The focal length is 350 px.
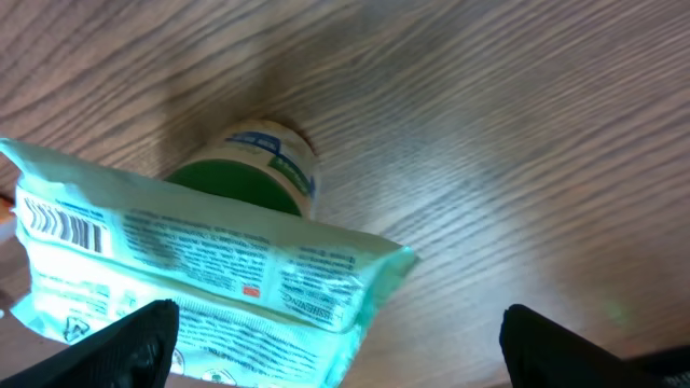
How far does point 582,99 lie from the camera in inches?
6.96

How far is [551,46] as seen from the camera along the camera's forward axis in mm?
166

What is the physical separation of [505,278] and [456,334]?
6.1cm

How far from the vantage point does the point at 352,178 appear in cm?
20.4

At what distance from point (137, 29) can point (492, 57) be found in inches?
6.90

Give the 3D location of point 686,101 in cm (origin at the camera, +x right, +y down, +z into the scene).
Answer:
(17.3, -4.6, 17.5)

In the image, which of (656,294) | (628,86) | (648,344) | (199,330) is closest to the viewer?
(199,330)

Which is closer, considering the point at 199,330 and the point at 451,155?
the point at 199,330

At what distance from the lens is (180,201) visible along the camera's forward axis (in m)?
0.102

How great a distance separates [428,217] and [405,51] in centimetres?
9.7

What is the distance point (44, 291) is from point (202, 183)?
0.204ft

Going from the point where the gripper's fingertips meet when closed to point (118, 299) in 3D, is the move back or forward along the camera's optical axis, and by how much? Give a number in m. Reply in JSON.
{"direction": "forward", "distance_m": 0.019}

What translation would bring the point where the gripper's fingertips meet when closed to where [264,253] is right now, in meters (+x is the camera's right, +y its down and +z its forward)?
(-0.022, -0.018, 0.004)

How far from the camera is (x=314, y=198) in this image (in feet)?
0.596

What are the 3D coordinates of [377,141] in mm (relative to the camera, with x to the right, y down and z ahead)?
(20, -28, 193)

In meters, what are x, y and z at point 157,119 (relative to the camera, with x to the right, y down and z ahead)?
(-0.102, -0.041, 0.192)

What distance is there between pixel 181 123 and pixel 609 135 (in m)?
0.232

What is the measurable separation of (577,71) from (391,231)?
129 mm

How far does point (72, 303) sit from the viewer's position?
118mm

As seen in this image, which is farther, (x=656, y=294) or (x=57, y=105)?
(x=656, y=294)

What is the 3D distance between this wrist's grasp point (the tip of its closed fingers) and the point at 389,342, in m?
0.194

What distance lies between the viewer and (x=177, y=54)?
176 mm

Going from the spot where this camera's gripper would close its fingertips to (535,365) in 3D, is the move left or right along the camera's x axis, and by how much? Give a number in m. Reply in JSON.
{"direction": "right", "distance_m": 0.045}

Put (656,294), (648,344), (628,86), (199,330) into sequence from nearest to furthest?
(199,330) < (628,86) < (656,294) < (648,344)

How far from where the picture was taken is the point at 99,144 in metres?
0.201

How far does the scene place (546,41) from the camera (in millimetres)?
165
